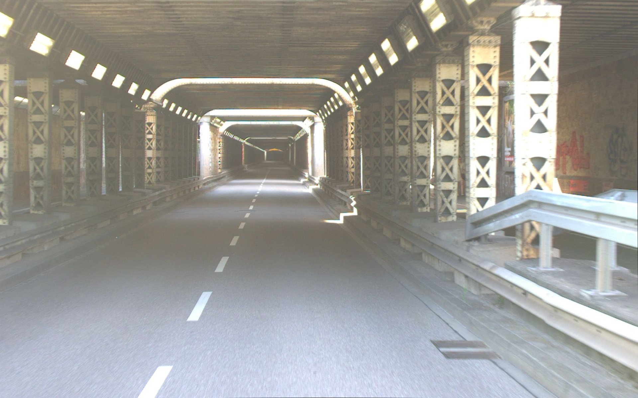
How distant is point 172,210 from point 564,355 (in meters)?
30.2

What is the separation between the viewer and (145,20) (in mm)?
23098

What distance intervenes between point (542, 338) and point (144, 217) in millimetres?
23307

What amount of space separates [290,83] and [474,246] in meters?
29.4

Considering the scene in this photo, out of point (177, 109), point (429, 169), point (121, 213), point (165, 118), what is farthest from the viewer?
point (177, 109)

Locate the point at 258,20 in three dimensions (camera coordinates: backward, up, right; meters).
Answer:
(-23.19, 3.54, -1.20)

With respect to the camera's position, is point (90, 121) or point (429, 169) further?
point (90, 121)

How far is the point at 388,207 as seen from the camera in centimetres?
2778

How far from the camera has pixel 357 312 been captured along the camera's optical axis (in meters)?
13.6

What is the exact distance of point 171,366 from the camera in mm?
9552

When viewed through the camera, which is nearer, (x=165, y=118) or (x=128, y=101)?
(x=128, y=101)

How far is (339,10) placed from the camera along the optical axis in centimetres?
2158

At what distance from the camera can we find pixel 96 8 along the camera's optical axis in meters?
21.2

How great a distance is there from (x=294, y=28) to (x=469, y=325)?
44.3 ft

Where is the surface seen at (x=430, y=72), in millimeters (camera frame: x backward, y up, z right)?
(-23286, 2498, 2314)

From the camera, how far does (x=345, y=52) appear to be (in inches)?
1205

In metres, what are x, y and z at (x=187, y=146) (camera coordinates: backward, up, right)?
(-53.50, 2.25, -6.09)

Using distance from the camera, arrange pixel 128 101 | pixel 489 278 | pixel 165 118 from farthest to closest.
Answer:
pixel 165 118 → pixel 128 101 → pixel 489 278

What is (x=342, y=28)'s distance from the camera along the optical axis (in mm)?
24552

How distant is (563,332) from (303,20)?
14.4 m

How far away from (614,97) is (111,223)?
14.2 meters

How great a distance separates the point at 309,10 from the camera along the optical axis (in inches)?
849

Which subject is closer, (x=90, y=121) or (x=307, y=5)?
(x=307, y=5)
